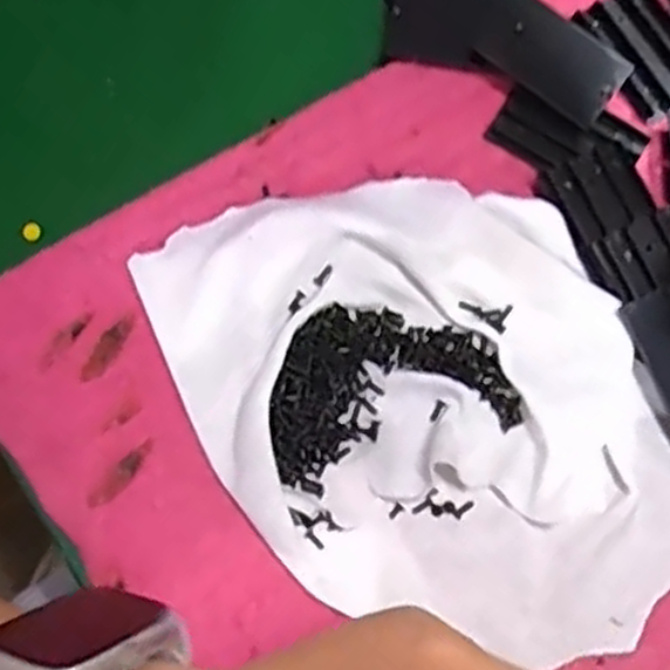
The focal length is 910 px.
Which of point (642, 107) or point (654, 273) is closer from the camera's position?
point (654, 273)

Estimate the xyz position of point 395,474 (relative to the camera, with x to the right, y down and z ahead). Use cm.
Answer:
(2.1, 5.0, 32.1)

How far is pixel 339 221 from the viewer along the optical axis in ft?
1.123

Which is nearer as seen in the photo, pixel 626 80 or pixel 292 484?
pixel 292 484

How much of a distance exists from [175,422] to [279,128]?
125mm

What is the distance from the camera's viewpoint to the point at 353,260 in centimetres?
34.0

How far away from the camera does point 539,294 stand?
33.8cm

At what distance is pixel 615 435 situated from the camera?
0.328 m

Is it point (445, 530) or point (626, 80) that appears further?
point (626, 80)

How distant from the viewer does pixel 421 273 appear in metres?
0.339

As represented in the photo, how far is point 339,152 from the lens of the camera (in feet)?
1.188

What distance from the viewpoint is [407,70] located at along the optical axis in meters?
0.374

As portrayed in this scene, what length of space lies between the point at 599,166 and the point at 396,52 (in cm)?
9.2

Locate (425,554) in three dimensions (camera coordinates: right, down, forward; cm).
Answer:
(3.1, 7.7, 31.4)

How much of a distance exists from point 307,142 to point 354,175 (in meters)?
0.023

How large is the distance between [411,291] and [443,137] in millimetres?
68

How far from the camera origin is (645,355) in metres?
0.329

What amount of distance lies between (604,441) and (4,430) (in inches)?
8.47

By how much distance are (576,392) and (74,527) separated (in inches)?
7.28

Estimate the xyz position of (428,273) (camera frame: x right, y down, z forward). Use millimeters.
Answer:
(33, -22, 339)

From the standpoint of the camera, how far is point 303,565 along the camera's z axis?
0.312 metres
